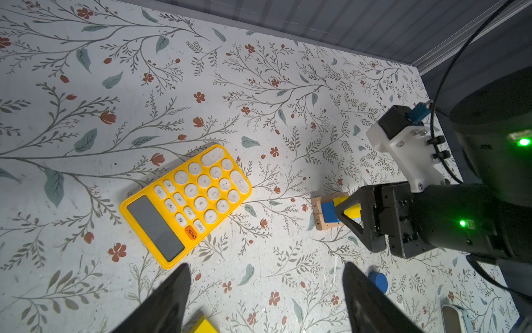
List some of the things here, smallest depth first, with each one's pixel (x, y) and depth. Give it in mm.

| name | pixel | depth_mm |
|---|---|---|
| blue block | [416, 115] | 201 |
| yellow calculator | [173, 214] | 219 |
| yellow block | [353, 212] | 272 |
| small wooden box | [316, 202] | 309 |

